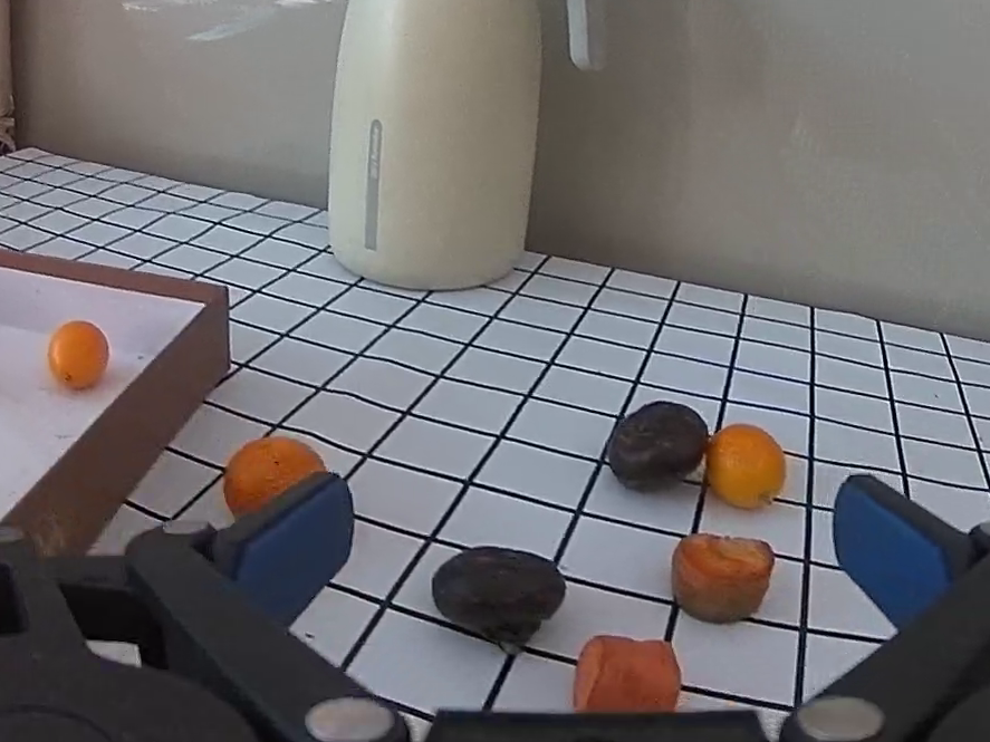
Q: How wide does the small smooth orange at (745, 463) measure? Roughly is fine.
A: 0.03 m
Q: Find the real distance, not the image one, between the tangerine at (75, 347) and the small smooth orange at (745, 463). Roughly is fine.
A: 0.31 m
